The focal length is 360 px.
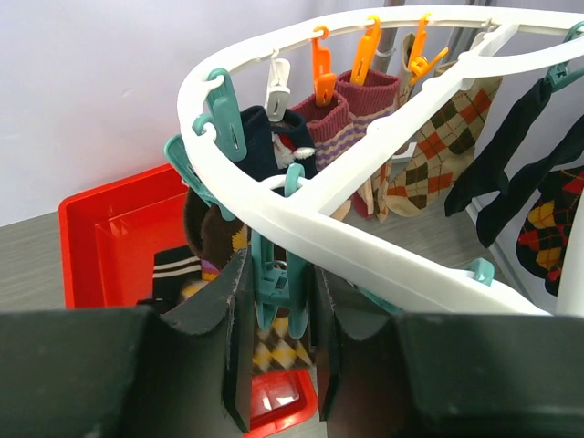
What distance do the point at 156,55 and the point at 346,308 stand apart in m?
0.48

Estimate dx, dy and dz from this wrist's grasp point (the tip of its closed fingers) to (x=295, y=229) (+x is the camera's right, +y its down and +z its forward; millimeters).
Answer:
(3, -14, -35)

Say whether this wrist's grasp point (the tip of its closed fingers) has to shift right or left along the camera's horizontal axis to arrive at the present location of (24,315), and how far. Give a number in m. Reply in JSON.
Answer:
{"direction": "left", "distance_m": 0.024}

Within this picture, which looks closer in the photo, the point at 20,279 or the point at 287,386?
the point at 287,386

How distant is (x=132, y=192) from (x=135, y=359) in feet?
2.10

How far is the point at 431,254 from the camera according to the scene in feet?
1.95

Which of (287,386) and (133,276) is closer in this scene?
(287,386)

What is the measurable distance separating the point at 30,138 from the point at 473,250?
0.71m

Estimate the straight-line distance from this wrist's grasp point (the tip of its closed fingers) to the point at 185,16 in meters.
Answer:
0.41

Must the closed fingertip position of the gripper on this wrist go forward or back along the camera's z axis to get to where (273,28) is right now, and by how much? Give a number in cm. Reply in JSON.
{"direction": "forward", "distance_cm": 32.6}

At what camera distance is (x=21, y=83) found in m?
0.44

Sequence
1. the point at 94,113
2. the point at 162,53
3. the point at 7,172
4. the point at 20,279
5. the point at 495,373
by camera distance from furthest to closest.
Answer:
the point at 20,279 > the point at 7,172 > the point at 94,113 > the point at 162,53 > the point at 495,373

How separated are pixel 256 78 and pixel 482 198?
41.1 cm

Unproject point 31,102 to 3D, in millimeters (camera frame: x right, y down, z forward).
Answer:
(-346, -153, 468)

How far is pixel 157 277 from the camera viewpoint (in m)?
0.56

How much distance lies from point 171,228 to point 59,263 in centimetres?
20.1

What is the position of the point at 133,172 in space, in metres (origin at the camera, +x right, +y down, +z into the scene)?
(-0.286, -0.082, 0.637)

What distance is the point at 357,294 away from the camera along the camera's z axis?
3.79 inches

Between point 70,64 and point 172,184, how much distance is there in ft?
0.80

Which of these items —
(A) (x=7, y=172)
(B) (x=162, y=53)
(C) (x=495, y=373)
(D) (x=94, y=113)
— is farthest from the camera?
(A) (x=7, y=172)

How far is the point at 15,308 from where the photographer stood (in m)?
0.59

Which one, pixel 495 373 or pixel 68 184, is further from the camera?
pixel 68 184

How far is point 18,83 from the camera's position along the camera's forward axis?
0.44 meters

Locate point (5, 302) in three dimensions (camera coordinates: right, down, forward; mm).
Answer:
(-484, 141, 593)

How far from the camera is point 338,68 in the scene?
0.57 m

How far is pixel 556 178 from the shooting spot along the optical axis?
0.42 meters

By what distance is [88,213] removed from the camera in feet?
2.01
